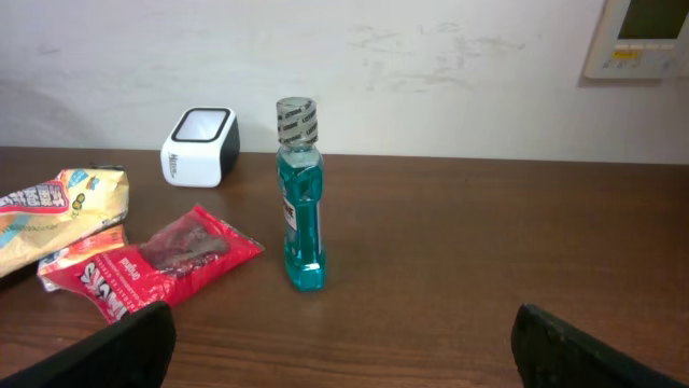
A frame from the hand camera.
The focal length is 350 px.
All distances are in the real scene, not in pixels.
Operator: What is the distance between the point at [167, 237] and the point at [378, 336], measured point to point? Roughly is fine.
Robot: 0.23 m.
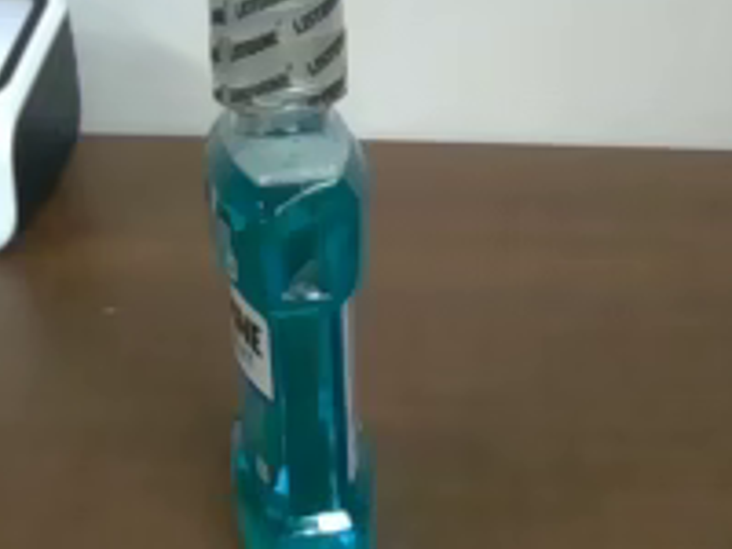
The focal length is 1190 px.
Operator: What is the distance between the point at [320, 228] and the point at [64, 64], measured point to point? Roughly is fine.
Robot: 0.35 m.
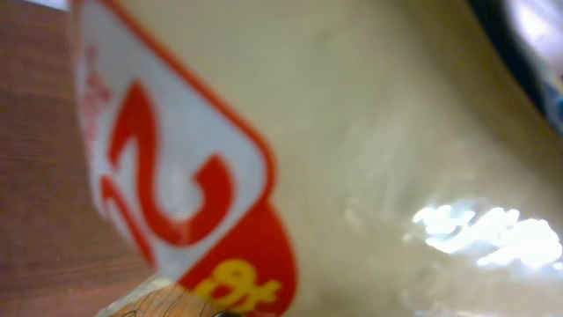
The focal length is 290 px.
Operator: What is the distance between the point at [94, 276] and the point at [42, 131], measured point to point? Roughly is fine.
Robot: 0.22 m.
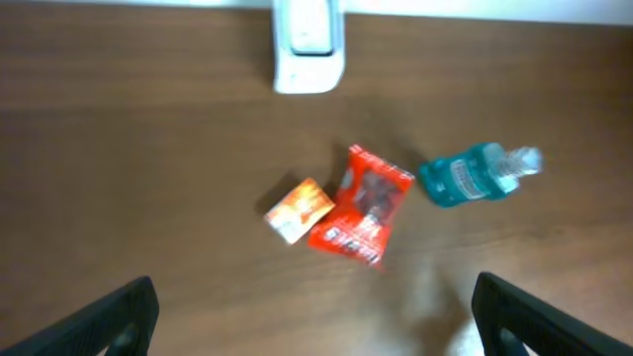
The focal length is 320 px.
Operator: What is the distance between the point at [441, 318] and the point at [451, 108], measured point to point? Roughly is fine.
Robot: 0.35 m.
